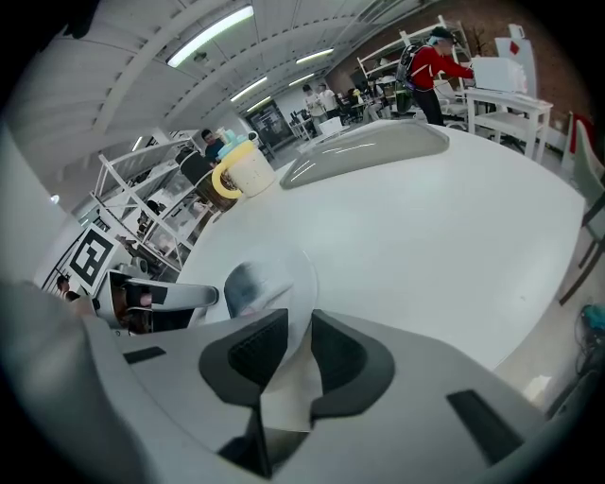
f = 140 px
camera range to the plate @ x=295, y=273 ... 146 mm.
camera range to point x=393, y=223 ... 132 mm.
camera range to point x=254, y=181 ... 376 mm.
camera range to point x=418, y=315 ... 77 mm.
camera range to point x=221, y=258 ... 264 mm.
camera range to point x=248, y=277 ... 153 mm.
